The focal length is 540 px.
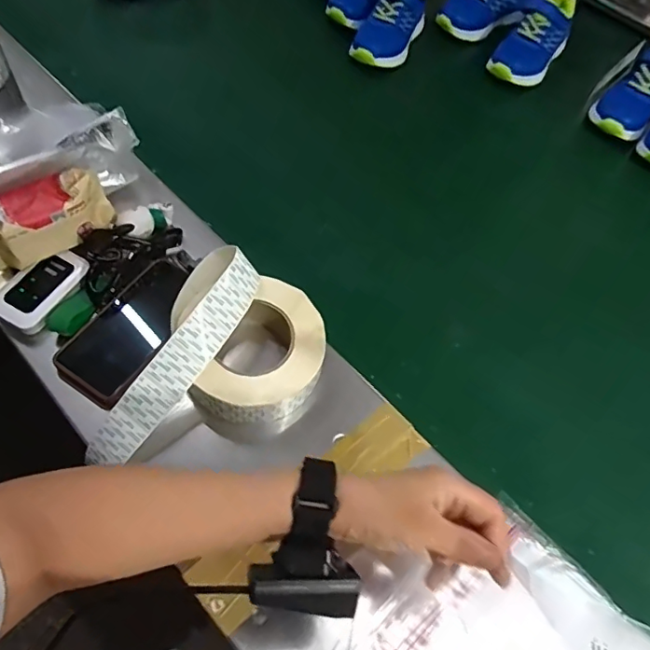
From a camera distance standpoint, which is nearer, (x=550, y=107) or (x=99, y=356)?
(x=99, y=356)

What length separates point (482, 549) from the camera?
0.33 meters

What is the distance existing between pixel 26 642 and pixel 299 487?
383mm

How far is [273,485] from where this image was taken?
13.17 inches

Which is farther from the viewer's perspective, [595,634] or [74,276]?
[74,276]

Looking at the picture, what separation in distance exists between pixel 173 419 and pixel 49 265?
0.712 ft

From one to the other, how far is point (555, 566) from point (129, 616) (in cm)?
43.5

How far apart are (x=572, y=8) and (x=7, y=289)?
881mm

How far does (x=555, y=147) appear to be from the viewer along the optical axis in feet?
2.72

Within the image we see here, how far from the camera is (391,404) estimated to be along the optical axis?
1.716ft

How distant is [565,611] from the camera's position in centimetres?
42.7

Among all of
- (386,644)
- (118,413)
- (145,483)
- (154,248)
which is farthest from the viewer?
(154,248)

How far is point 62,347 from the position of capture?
0.51m

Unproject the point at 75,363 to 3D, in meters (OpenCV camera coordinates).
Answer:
(-0.242, 0.038, 0.499)

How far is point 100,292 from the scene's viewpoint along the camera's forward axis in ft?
1.74

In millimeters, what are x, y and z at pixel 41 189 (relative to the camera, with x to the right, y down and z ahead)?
(-287, -135, 535)

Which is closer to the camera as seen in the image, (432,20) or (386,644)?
(386,644)

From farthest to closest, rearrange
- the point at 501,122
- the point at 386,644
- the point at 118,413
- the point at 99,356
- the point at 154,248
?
1. the point at 501,122
2. the point at 154,248
3. the point at 99,356
4. the point at 118,413
5. the point at 386,644

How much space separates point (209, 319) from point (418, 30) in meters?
0.70

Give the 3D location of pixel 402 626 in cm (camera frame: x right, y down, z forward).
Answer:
(6.1, 23.8, 40.8)

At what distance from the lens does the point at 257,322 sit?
0.55m

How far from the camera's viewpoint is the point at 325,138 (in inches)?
35.42

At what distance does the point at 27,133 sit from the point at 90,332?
0.24 metres
